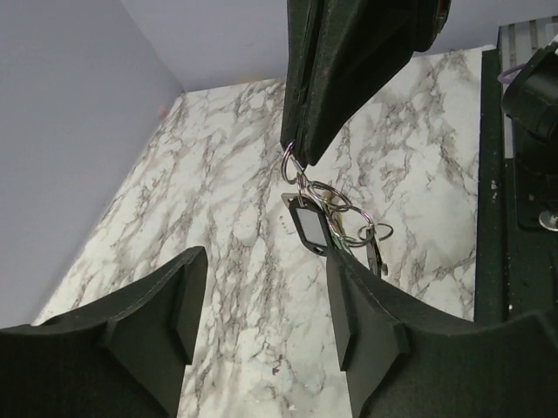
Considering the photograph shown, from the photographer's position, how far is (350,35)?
13.0 cm

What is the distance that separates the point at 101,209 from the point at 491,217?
2.403 ft

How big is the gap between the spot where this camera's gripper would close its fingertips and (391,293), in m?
0.067

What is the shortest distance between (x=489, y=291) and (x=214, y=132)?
23.41 inches

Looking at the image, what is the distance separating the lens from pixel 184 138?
30.89 inches

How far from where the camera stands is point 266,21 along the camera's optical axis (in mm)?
706

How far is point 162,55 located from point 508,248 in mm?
854

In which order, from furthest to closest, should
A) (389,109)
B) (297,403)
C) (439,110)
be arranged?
(389,109), (439,110), (297,403)

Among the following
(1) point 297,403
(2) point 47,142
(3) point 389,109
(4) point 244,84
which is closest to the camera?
(1) point 297,403

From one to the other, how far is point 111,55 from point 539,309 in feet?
2.878

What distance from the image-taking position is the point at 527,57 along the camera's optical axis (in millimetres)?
537

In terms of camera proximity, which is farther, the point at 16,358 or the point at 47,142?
the point at 47,142

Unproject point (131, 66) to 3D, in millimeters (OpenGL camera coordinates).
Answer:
(-352, 343, -791)

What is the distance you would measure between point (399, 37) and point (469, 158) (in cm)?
37.9

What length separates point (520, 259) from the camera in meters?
0.381

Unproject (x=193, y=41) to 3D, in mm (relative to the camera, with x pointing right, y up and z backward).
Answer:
(-206, 404, -796)

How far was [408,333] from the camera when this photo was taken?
0.062 meters

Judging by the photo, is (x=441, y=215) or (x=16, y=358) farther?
(x=441, y=215)

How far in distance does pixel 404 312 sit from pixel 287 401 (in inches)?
14.36

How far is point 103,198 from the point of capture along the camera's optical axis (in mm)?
749

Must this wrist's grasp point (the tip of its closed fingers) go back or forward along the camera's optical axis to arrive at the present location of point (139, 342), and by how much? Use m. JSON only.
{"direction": "back", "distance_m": 0.070}

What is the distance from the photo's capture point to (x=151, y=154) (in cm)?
79.8

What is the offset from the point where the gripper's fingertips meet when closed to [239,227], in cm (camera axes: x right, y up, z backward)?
(-6.3, -0.5, -41.5)

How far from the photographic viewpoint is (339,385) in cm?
37.7

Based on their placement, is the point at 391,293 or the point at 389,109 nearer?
the point at 391,293

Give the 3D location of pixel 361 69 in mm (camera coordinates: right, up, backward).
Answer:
(37, 66, -157)

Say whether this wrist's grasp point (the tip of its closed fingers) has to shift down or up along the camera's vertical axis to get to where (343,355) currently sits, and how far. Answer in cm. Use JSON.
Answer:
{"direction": "down", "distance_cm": 3.0}
